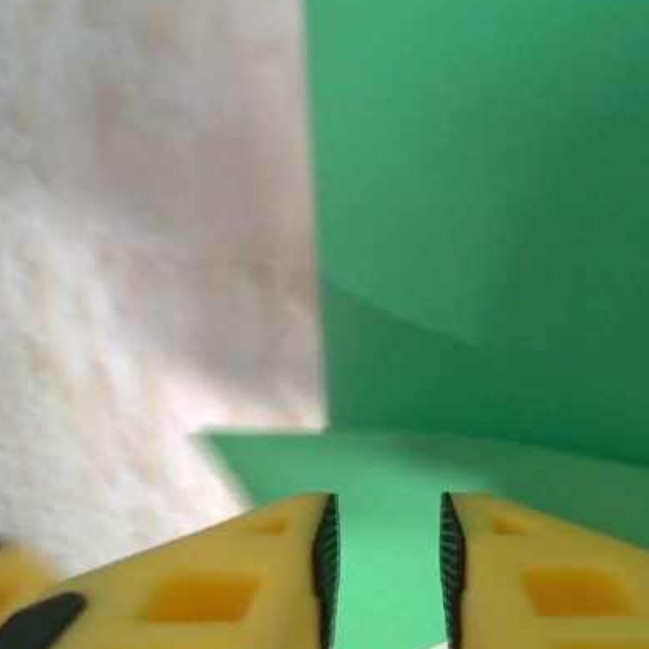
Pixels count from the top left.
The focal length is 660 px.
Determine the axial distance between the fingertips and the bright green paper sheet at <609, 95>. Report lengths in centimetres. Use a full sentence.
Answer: Only counting the approach direction, the bright green paper sheet at <609, 95> is forward of the fingertip plane by 2.5 cm.
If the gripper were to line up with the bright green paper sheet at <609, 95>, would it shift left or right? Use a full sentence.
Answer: Horizontally, the bright green paper sheet at <609, 95> is offset from the gripper to the right.
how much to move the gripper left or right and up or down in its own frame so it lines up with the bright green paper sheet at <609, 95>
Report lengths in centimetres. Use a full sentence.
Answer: In gripper coordinates, pointing the fingers straight at the bright green paper sheet at <609, 95> calls for a shift of 3.1 cm to the right and 5.6 cm up.
